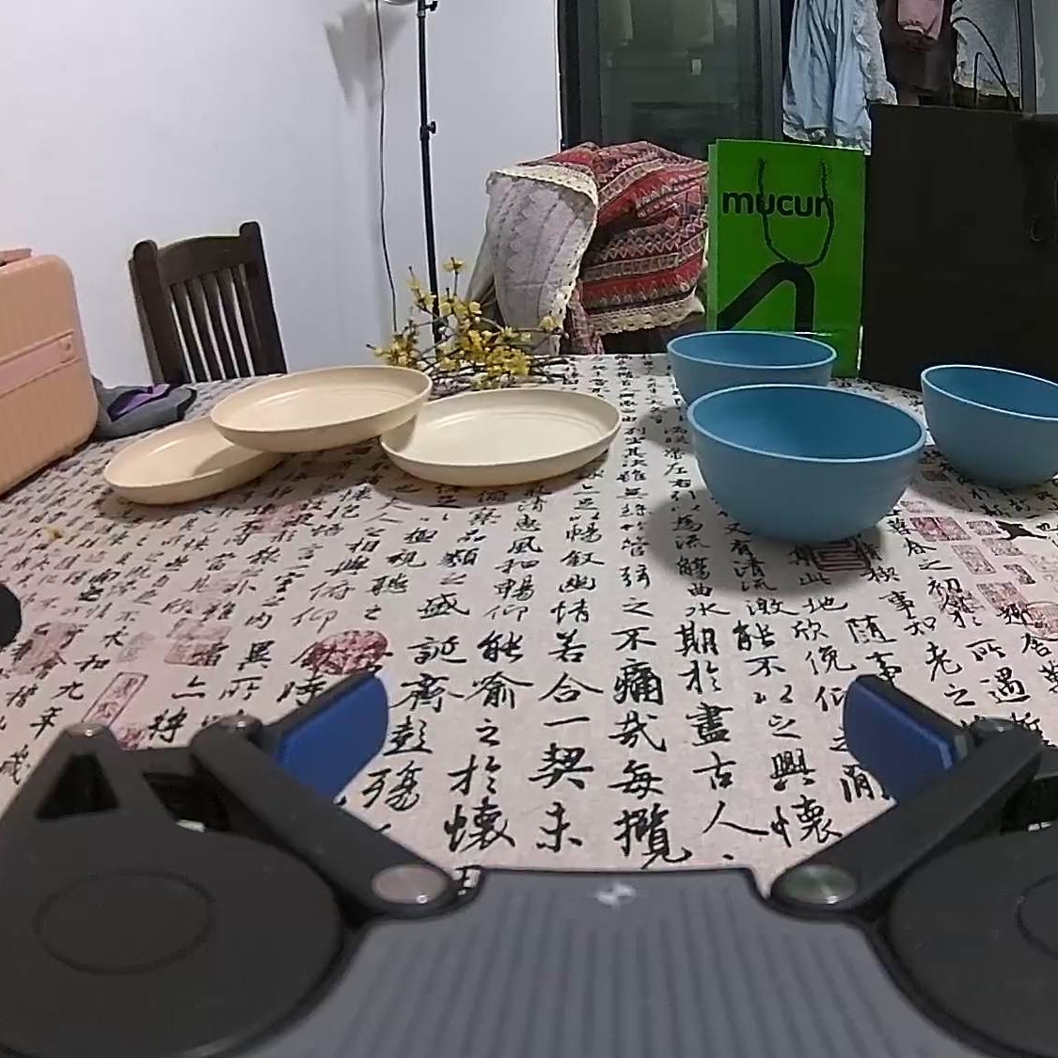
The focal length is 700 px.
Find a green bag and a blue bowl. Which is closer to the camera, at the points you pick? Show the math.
Green bag: at (784, 202), depth ≈ 71.7 cm
Blue bowl: at (805, 465), depth ≈ 36.6 cm
Compare the depths: 36.6 < 71.7
Answer: blue bowl
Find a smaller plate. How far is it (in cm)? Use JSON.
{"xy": [513, 435], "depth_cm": 61.0}
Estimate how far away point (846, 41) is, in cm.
223.6
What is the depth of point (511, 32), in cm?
176.1
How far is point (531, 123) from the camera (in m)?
1.92
